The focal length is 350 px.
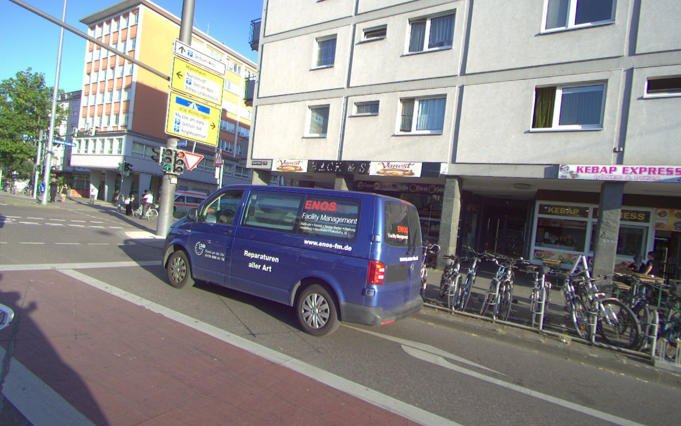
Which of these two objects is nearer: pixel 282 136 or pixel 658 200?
pixel 658 200

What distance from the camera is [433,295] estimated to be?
7.80 meters

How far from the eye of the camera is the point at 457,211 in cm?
1186

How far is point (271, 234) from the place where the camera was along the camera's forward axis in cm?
505

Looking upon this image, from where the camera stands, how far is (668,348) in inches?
200

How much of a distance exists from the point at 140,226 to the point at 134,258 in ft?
30.8

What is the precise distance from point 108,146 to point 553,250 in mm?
47366

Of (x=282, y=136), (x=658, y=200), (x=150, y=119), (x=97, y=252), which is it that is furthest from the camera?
(x=150, y=119)

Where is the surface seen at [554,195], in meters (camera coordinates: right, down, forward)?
(7.40, -0.92, 12.18)

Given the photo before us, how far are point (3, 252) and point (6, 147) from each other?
45561mm

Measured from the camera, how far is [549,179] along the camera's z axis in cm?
1031

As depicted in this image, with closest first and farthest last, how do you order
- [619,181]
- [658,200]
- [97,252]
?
[97,252]
[619,181]
[658,200]

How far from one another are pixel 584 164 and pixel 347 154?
25.2 ft

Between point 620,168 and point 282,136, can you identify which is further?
point 282,136

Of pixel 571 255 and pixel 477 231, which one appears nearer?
pixel 571 255

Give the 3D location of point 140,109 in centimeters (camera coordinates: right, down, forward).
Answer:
(-2348, -1263, 4075)

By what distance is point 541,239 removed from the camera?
15980 mm

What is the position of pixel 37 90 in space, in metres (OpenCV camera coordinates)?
(-34.36, -14.28, 39.47)

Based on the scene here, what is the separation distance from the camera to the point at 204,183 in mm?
49161

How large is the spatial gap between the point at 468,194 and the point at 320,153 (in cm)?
643

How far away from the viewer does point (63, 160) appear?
6428cm

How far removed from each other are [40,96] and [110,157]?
9.89 meters

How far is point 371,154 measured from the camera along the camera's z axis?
43.0 feet
